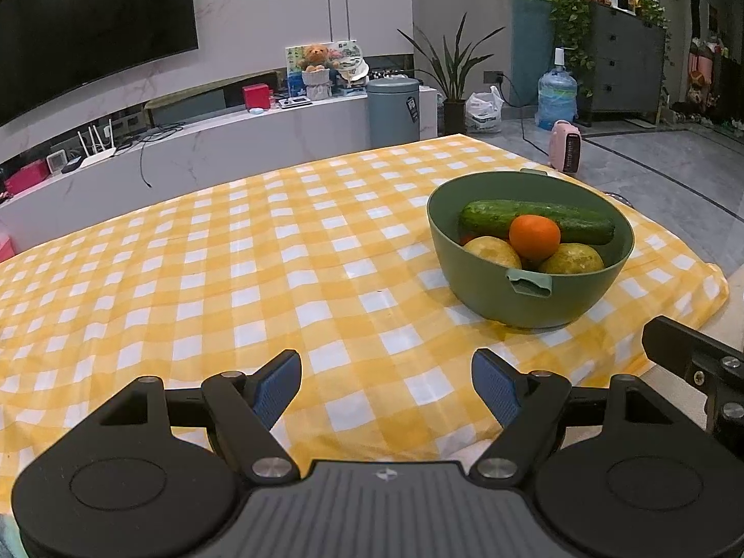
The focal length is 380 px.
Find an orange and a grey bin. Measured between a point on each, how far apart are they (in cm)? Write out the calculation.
Orange: at (533, 236), depth ~ 30.7 cm
Grey bin: at (391, 97), depth ~ 162.3 cm
Offset across the image ~ 74.7 cm
Depth offset = 162.3 - 30.7 = 131.6 cm
Distance = sqrt(offset across the image**2 + depth offset**2) = sqrt(74.7**2 + 131.6**2) = 151.3 cm
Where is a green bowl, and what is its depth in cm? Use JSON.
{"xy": [522, 299], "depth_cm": 27.5}
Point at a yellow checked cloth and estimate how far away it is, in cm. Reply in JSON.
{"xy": [317, 259], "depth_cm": 42.6}
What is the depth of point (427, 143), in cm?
76.3
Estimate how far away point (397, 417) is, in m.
0.26
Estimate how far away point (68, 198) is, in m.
1.36
